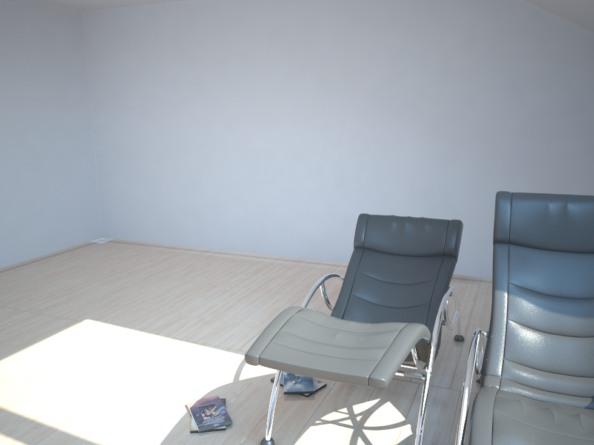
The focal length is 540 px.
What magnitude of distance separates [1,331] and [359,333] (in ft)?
10.6

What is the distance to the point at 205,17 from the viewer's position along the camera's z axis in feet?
19.8

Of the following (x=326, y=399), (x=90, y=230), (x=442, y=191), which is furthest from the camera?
(x=90, y=230)

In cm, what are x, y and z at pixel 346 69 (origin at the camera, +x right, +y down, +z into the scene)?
(51, -158, 553)

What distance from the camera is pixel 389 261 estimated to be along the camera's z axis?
373 centimetres

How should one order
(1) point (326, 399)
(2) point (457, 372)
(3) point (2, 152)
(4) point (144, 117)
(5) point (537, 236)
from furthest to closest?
(4) point (144, 117)
(3) point (2, 152)
(2) point (457, 372)
(1) point (326, 399)
(5) point (537, 236)

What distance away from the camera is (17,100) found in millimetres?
5937

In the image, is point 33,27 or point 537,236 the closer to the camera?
point 537,236

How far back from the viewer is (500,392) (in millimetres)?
2446

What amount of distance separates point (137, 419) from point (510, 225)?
2342mm

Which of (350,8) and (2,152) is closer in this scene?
(350,8)

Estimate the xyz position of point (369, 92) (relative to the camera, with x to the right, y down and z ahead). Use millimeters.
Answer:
(741, -1327, 5489)

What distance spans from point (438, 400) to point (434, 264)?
2.86 feet

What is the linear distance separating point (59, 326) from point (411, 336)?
3175 millimetres

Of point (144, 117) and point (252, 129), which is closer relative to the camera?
point (252, 129)

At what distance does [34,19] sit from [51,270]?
9.30 ft

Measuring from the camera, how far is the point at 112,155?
694cm

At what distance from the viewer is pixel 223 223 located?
6480 millimetres

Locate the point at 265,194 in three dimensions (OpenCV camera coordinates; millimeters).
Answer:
(-366, -328, 6184)

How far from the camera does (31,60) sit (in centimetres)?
607

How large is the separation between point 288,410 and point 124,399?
3.28 ft

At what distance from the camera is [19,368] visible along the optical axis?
145 inches

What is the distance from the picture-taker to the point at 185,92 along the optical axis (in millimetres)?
6338
